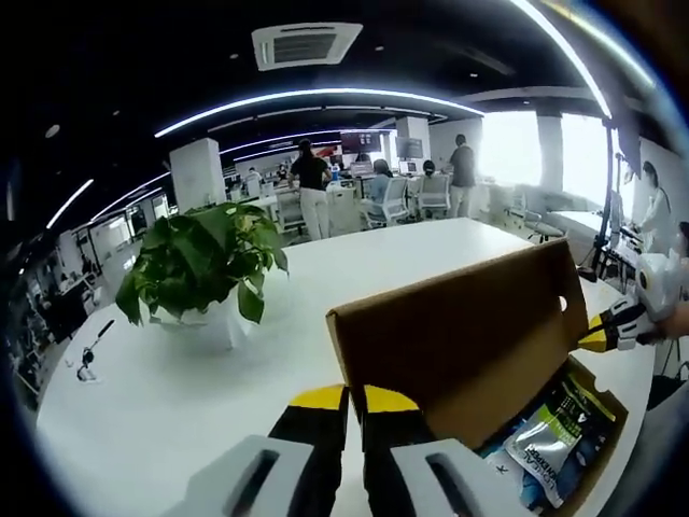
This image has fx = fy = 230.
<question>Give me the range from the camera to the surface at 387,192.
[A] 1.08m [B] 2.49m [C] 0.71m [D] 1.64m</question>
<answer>B</answer>
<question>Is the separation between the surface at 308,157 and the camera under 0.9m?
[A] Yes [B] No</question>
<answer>B</answer>
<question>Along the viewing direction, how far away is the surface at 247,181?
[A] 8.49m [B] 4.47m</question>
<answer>B</answer>
